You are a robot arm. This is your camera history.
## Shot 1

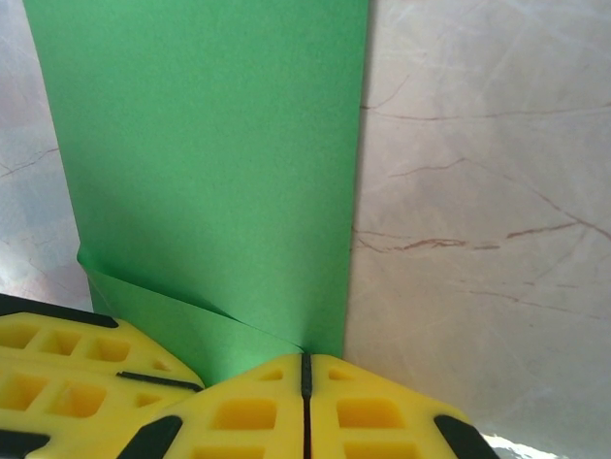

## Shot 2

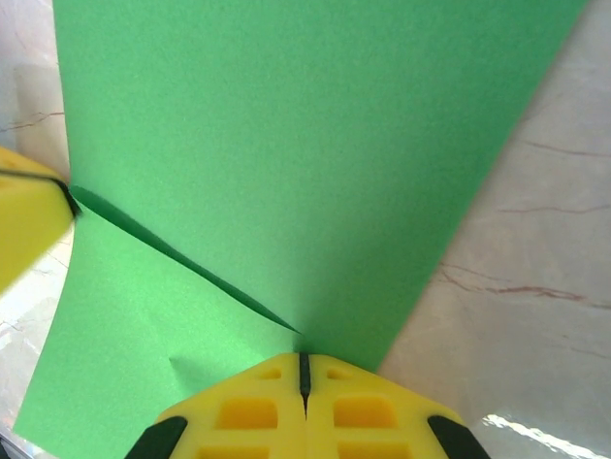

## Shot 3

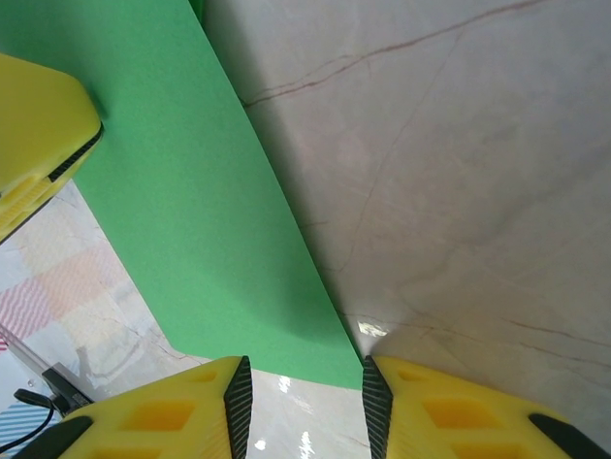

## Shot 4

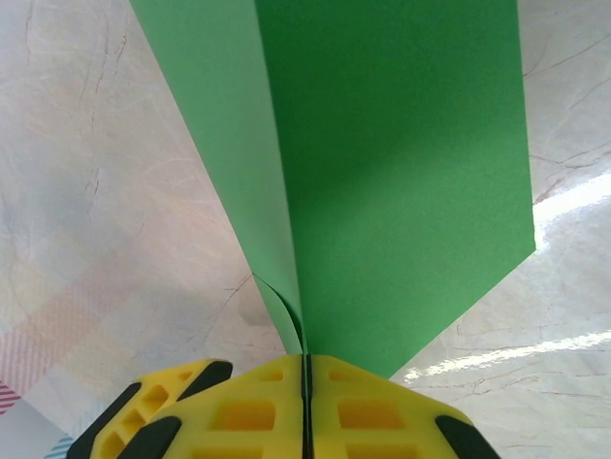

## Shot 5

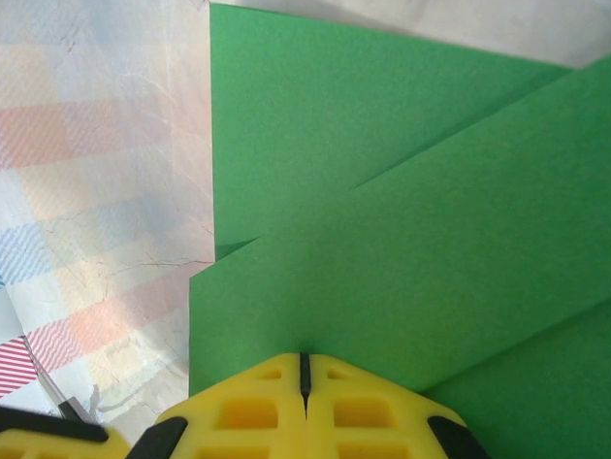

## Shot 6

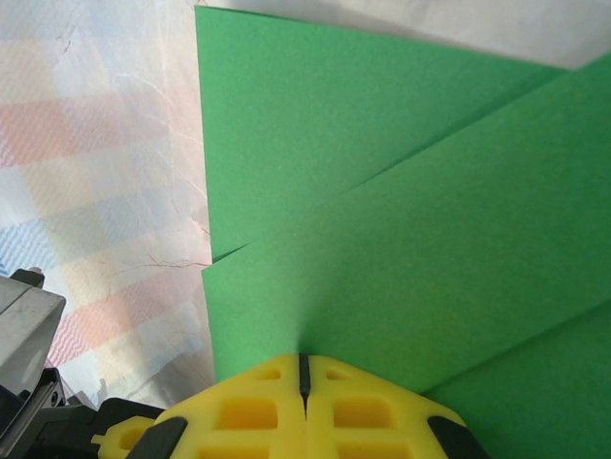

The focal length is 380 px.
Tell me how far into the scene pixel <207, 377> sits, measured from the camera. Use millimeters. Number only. 144
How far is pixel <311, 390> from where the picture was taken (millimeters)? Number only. 72
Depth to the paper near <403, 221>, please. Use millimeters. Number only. 61
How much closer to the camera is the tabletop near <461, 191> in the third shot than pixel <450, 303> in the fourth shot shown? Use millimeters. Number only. 62
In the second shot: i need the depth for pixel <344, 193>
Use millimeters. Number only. 70
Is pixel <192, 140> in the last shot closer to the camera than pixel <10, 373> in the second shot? yes
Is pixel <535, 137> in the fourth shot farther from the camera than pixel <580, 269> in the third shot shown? yes
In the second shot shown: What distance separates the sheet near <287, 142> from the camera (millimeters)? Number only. 71
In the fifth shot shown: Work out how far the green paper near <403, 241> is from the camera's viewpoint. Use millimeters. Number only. 72
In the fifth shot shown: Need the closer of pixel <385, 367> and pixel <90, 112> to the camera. pixel <385, 367>
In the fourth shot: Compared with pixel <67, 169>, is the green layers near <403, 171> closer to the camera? yes
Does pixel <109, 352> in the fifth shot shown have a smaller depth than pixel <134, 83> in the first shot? no
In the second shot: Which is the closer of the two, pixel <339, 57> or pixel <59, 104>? pixel <339, 57>
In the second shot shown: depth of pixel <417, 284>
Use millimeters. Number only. 70
